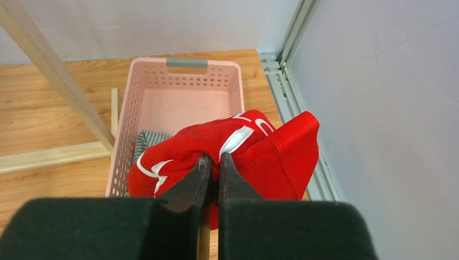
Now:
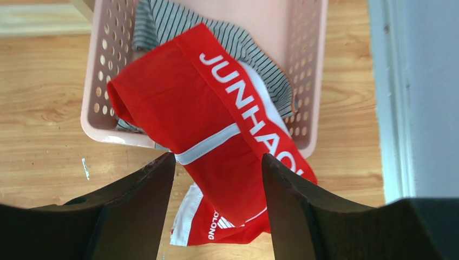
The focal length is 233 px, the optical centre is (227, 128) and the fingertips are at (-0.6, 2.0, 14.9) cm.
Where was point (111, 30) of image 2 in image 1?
[122, 153]
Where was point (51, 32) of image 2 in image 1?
[80, 159]
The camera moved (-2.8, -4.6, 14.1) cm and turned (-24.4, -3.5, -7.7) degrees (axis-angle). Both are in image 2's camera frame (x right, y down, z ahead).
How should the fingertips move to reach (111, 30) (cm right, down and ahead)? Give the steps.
Same point in image 1: (122, 153)
Lens distortion: small
With the camera's turn undone = (122, 153) rotated by (24.4, 3.5, 7.7) degrees = (138, 38)
Disparity in x = 138 - 111 = 27 px
Pixels from centre = 138 - 227 = -89 px
Depth = (focal length · move right - pixels from centre · move ahead) / disparity = (233 · (-2.8) - (-89) · 14.1) / 27 = (-652.4 - (-1254.9)) / 27 = 602.5 / 27 = 22.3 cm
Right of the camera = (x - centre x) · depth / focal length = (111 - 227) · 22.3 / 233 = -11.1 cm
Down from the camera = (y - centre y) · depth / focal length = (30 - 128) · 22.3 / 233 = -9.4 cm
Offset = (right, down, depth) - fingertips = (-11.1, -9.4, 22.3) - (-0.6, 2.0, 14.9) = (-10.5, -11.4, 7.4) cm
Is that point where the fingertips would close? no
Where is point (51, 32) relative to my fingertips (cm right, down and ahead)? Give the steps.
Same point in image 1: (80, 159)
Lens distortion: small
With the camera's turn undone = (80, 159) rotated by (24.4, 3.5, 7.7) degrees = (96, 39)
Disparity in x = 96 - 51 = 45 px
Pixels from centre = 96 - 227 = -131 px
Depth = (focal length · move right - pixels from centre · move ahead) / disparity = (233 · (-2.8) - (-131) · 14.1) / 45 = (-652.4 - (-1847.1)) / 45 = 1194.7 / 45 = 26.5 cm
Right of the camera ≈ -20.2 cm
Down from the camera ≈ -11.1 cm
Offset = (right, down, depth) - fingertips = (-20.2, -11.1, 26.5) - (-0.6, 2.0, 14.9) = (-19.6, -13.1, 11.6) cm
Is that point where the fingertips would close? no
